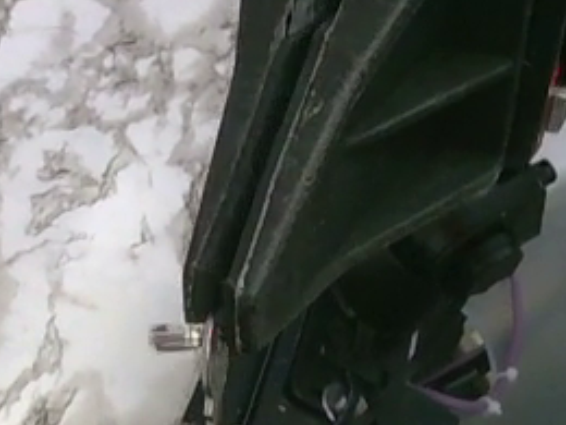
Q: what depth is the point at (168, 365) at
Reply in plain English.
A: The camera sees the point at (168, 365) at a depth of 44.3 centimetres.
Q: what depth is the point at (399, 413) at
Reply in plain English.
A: The camera sees the point at (399, 413) at a depth of 49.7 centimetres.
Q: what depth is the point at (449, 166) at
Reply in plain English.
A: The camera sees the point at (449, 166) at a depth of 17.9 centimetres.
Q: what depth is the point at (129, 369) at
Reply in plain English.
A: The camera sees the point at (129, 369) at a depth of 42.8 centimetres.
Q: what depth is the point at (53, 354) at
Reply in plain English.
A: The camera sees the point at (53, 354) at a depth of 41.1 centimetres.
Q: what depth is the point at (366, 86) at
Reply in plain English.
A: The camera sees the point at (366, 86) at a depth of 15.0 centimetres.
